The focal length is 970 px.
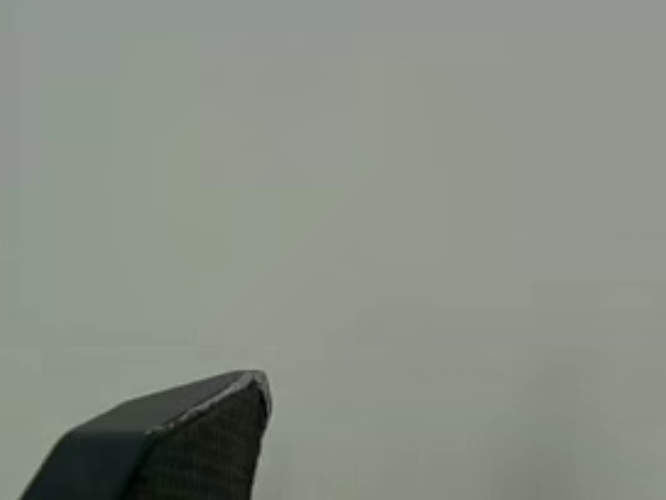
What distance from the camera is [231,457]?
0.096 metres

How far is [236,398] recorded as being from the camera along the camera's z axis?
0.098 metres

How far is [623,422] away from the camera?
5.96 inches

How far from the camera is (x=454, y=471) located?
0.488 feet

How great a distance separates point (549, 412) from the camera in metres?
0.155

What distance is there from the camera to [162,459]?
0.253 ft
